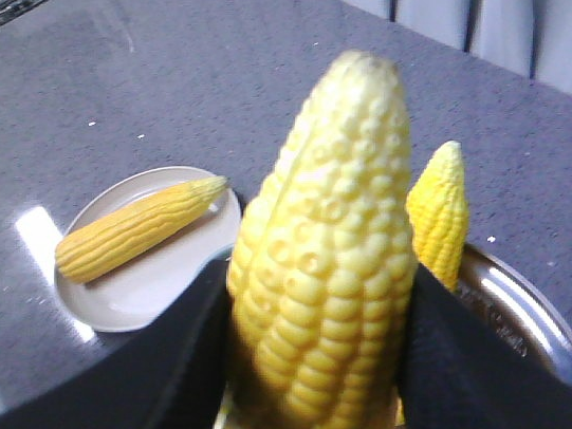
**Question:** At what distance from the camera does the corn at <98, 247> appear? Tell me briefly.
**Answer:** 51.1 cm, roughly.

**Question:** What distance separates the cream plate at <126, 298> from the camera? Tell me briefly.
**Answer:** 51.1 cm from the camera.

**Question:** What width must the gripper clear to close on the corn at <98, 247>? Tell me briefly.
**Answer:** 4.8 cm or so.

